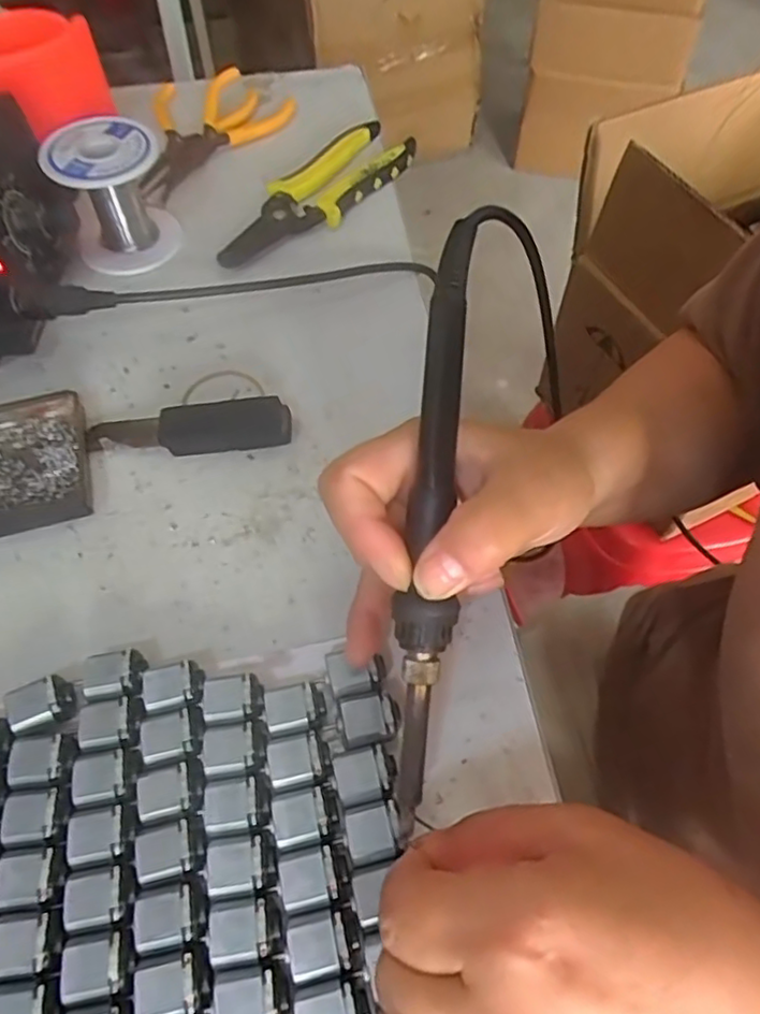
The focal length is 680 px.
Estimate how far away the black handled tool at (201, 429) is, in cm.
34.3
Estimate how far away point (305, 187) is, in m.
0.438
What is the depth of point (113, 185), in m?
0.381
